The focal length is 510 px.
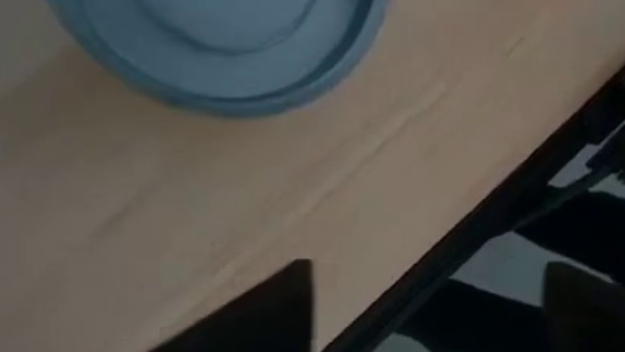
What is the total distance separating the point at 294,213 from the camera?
0.20 meters

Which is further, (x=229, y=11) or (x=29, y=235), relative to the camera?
(x=29, y=235)

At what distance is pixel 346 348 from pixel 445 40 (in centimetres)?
14.1

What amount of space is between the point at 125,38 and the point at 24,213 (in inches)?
4.04

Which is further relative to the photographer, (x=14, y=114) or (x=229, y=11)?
(x=14, y=114)

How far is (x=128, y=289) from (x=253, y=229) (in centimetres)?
4.8

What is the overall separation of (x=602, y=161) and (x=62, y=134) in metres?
0.22

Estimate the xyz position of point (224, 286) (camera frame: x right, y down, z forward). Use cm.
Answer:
(-3.3, 4.3, 20.3)

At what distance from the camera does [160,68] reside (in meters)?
0.10

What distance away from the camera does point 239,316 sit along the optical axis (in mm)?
78

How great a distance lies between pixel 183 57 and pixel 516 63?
6.67 inches

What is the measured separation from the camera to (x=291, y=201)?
20.4 cm

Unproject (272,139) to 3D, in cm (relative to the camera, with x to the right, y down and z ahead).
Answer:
(-1.4, -1.3, 19.5)

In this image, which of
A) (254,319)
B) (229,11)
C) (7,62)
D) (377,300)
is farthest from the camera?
(377,300)

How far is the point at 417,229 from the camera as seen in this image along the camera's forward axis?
22.6cm

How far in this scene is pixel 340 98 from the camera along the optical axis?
199 mm

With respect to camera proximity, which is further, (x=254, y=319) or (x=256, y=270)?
(x=256, y=270)

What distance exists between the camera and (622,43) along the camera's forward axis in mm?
240

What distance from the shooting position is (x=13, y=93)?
0.17m

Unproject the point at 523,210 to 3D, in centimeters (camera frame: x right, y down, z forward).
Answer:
(10.5, 1.7, 24.2)

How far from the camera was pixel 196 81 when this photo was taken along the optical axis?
10.3 centimetres

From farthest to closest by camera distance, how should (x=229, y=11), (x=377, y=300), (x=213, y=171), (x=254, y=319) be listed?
1. (x=377, y=300)
2. (x=213, y=171)
3. (x=229, y=11)
4. (x=254, y=319)

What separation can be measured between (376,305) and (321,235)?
4.6cm
